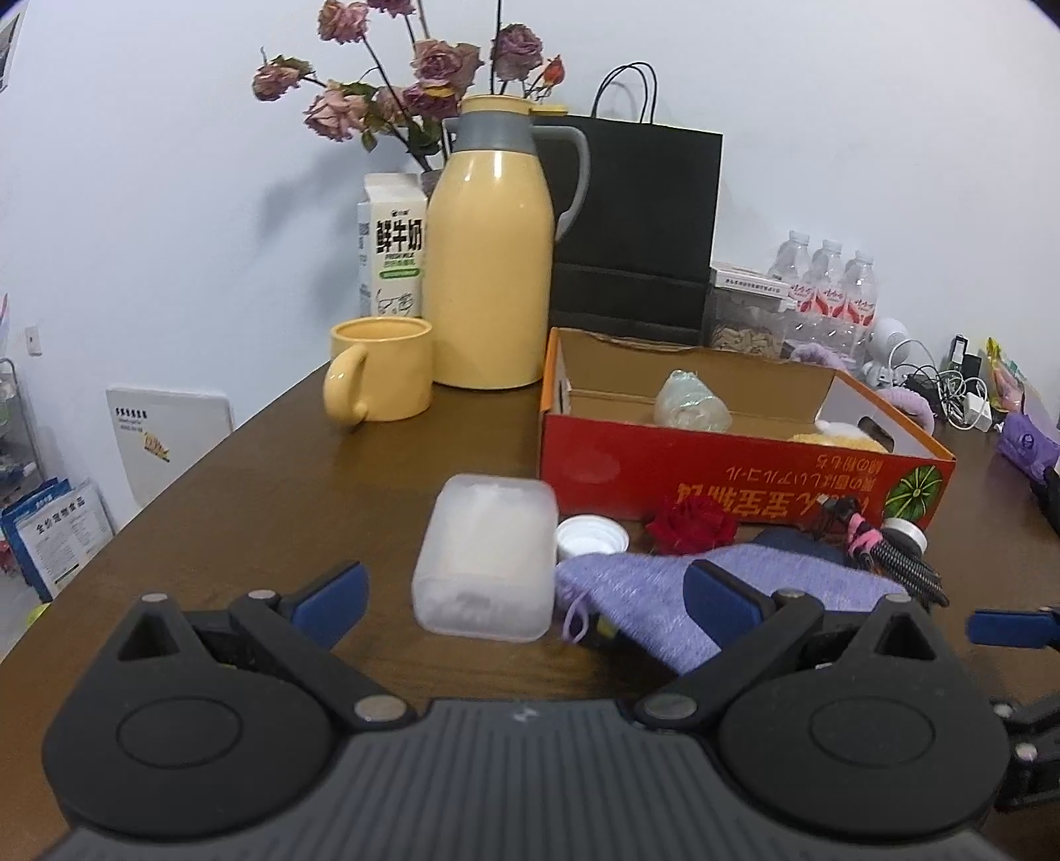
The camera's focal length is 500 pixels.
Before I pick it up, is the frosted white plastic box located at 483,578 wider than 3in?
No
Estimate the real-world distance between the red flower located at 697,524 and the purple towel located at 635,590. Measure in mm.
The distance is about 93mm.
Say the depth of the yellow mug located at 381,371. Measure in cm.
It's about 41.1cm away.
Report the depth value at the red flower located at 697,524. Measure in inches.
10.5in or so.
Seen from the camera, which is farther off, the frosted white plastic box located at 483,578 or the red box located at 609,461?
The red box is the more distant one.
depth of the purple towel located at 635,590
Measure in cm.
19.2cm.
